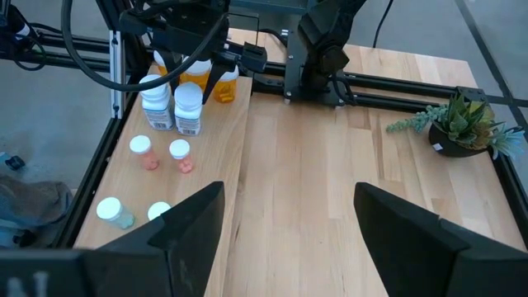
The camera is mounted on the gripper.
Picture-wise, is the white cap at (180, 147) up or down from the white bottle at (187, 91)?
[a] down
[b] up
a
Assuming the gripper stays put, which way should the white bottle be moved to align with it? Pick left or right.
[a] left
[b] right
b
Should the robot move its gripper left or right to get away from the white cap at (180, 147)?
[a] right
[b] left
a
